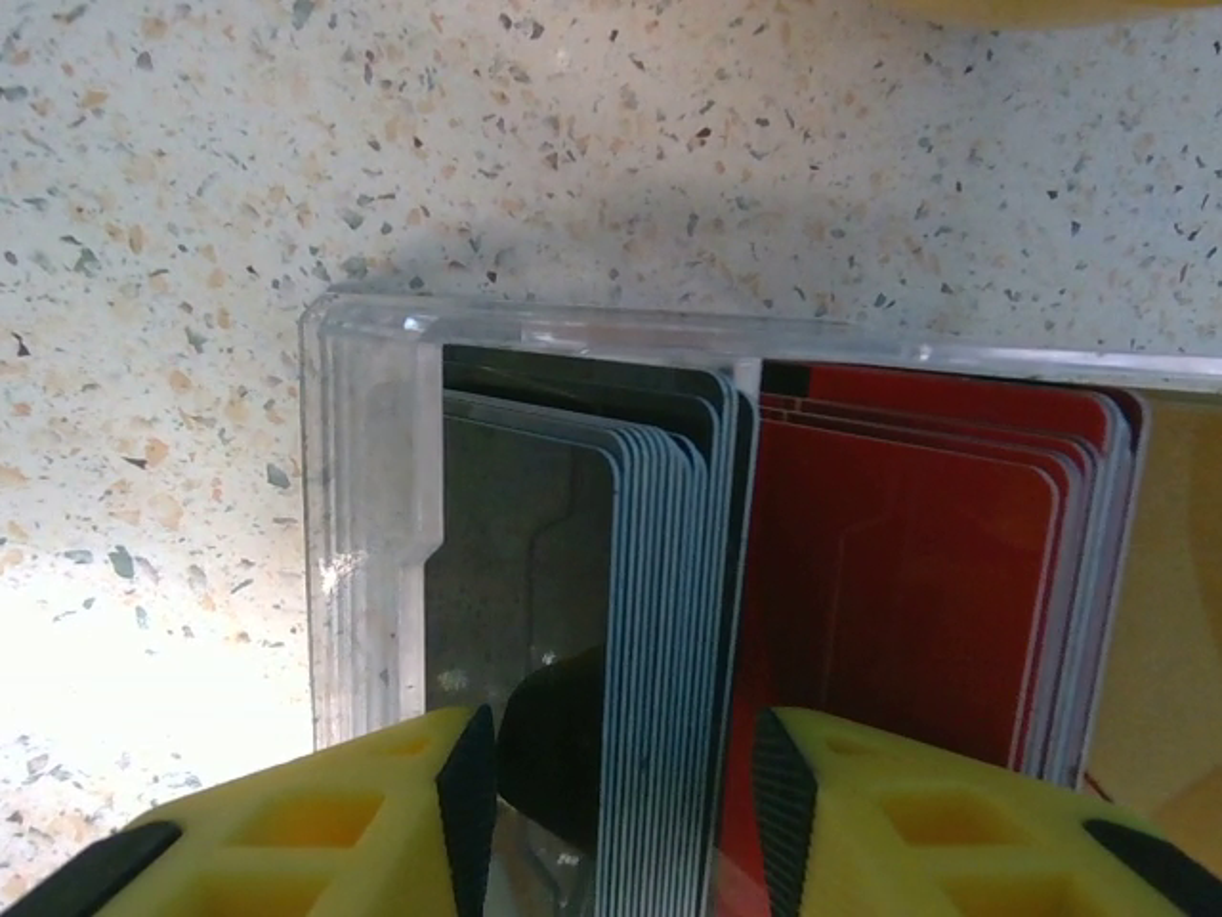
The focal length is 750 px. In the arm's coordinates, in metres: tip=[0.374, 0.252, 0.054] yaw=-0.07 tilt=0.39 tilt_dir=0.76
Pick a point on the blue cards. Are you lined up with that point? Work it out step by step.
Blue cards: pixel (669, 633)
Where the gripper would land: (624, 744)
Gap right in the image ≈ 0.003 m
Gap up in the image ≈ 0.018 m
Image right, in the arm's axes = (cos(yaw), sin(yaw)) = (cos(-0.07), sin(-0.07)) = (0.998, -0.070)
Image up, in the arm's axes = (-sin(yaw), cos(yaw)) = (0.070, 0.998)
Move = gap right × image right + gap up × image up = 0.003 × (0.998, -0.070) + 0.018 × (0.070, 0.998) = (0.004, 0.018) m
Goal = tip + move = (0.374, 0.252) + (0.004, 0.018) = (0.378, 0.270) m
Distance to move = √(0.004² + 0.018²) = 0.018 m
Lined up (within 0.02 m)? 0.018 < 0.02, so yes
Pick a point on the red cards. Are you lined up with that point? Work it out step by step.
Red cards: pixel (898, 575)
Where the gripper would land: (624, 744)
Gap right in the image ≈ 0.027 m
Gap up in the image ≈ 0.024 m
Image right, in the arm's axes = (cos(yaw), sin(yaw)) = (cos(-0.07), sin(-0.07)) = (0.998, -0.070)
Image up, in the arm's axes = (-sin(yaw), cos(yaw)) = (0.070, 0.998)
Move = gap right × image right + gap up × image up = 0.027 × (0.998, -0.070) + 0.024 × (0.070, 0.998) = (0.029, 0.022) m
Goal = tip + move = (0.374, 0.252) + (0.029, 0.022) = (0.403, 0.274) m
Distance to move = √(0.029² + 0.022²) = 0.036 m
Lined up (within 0.02 m)? 0.036 ≥ 0.02, so no
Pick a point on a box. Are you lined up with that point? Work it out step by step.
Box: pixel (365, 518)
Where the gripper would land: (624, 744)
Gap right in the image ≈ -0.032 m
Gap up in the image ≈ 0.021 m
Image right, in the arm's axes = (cos(yaw), sin(yaw)) = (cos(-0.07), sin(-0.07)) = (0.998, -0.070)
Image up, in the arm's axes = (-sin(yaw), cos(yaw)) = (0.070, 0.998)
Move = gap right × image right + gap up × image up = -0.032 × (0.998, -0.070) + 0.021 × (0.070, 0.998) = (-0.030, 0.023) m
Goal = tip + move = (0.374, 0.252) + (-0.030, 0.023) = (0.344, 0.275) m
Distance to move = √((-0.030)² + 0.023²) = 0.038 m
Lined up (within 0.02 m)? 0.038 ≥ 0.02, so no
